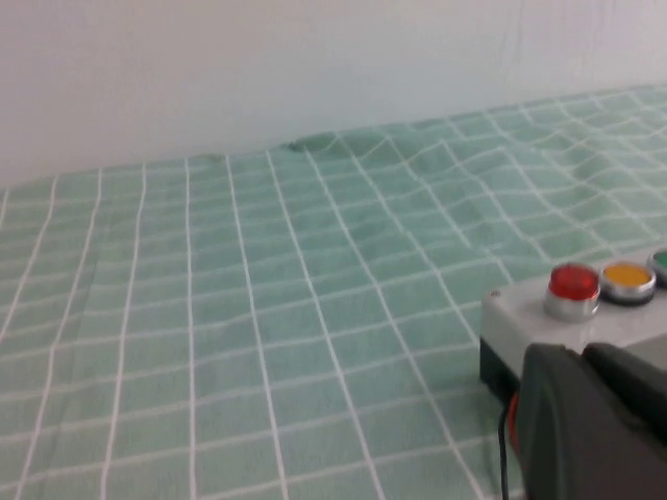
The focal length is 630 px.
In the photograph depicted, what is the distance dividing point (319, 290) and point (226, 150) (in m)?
0.33

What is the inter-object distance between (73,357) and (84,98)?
35.9 cm

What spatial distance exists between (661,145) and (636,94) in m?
0.15

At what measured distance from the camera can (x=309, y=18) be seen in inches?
27.23

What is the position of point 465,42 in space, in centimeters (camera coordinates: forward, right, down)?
(73.5, 16.0, -25.0)

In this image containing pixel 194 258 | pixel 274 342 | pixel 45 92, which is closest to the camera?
pixel 274 342

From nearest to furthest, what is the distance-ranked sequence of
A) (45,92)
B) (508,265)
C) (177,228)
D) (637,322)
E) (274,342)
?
(637,322) → (274,342) → (508,265) → (177,228) → (45,92)

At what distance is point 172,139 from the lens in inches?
29.17

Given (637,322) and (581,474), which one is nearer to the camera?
(581,474)

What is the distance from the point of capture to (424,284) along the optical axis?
484 mm

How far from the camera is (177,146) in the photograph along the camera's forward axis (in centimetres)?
74.7

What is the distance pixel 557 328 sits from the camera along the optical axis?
33.0 cm

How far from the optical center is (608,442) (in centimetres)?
8.0

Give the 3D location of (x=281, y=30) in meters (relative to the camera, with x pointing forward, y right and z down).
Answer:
(0.694, -0.049, -0.249)

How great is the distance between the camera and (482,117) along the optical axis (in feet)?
2.49

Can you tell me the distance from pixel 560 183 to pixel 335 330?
28.9 cm

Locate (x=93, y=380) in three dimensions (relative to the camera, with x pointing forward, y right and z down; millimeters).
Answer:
(431, -158, 83)

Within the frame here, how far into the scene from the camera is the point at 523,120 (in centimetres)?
73.9

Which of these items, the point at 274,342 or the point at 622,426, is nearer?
the point at 622,426

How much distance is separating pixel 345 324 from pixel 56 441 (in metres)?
0.20

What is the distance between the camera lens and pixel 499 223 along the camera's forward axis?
55.1 cm

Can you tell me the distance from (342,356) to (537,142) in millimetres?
386

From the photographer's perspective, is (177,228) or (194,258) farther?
(177,228)
